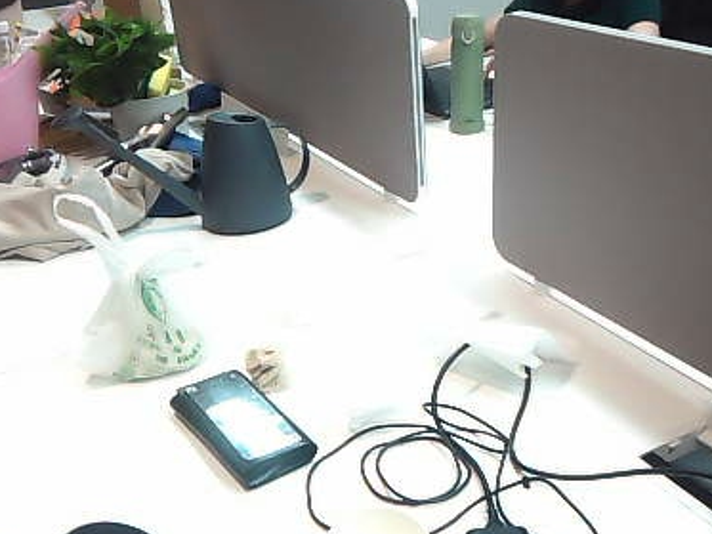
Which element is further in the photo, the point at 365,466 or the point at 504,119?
the point at 504,119

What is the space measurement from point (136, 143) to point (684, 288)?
999 mm

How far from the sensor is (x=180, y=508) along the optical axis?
79.4cm

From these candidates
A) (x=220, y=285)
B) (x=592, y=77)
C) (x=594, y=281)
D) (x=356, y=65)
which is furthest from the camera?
(x=356, y=65)

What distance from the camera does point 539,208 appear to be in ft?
3.519

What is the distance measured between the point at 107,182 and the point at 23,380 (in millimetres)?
455

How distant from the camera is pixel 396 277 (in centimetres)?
119.3

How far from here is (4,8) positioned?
2.150m

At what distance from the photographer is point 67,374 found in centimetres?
101.7

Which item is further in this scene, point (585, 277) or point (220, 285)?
point (220, 285)

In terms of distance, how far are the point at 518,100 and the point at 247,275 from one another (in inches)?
17.55

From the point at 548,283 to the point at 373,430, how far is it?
1.142ft

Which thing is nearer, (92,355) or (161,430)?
(161,430)

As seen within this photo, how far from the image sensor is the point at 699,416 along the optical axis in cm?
86.8

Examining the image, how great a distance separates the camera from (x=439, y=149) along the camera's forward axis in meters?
1.663

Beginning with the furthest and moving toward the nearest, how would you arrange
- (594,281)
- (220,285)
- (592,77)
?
(220,285) > (594,281) > (592,77)

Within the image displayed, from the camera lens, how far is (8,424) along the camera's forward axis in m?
0.936

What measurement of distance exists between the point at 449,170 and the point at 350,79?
251 mm

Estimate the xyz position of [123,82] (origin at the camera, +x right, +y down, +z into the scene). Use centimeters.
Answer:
(-43.2, -34.1, 164.0)

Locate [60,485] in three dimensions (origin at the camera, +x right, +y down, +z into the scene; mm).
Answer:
(-285, 211, 835)

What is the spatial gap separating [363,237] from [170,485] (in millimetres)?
594

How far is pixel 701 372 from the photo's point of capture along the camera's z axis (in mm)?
929

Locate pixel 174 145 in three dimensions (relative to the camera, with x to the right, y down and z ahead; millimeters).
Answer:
(-322, -215, 1561)
